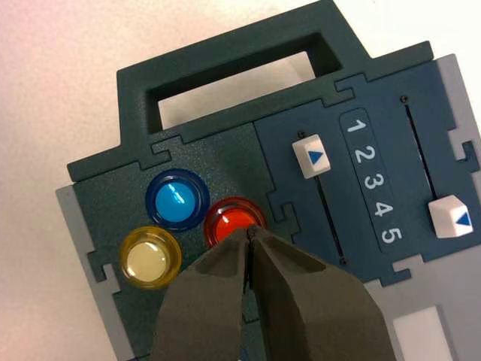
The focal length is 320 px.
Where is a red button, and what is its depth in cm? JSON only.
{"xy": [234, 213], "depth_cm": 15.8}
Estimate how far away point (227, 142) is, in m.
0.164
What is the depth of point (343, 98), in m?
0.162
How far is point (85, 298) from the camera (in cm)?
25.8
